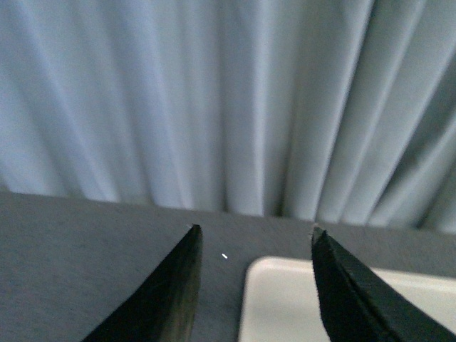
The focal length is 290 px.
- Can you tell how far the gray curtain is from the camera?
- 34.0 centimetres.
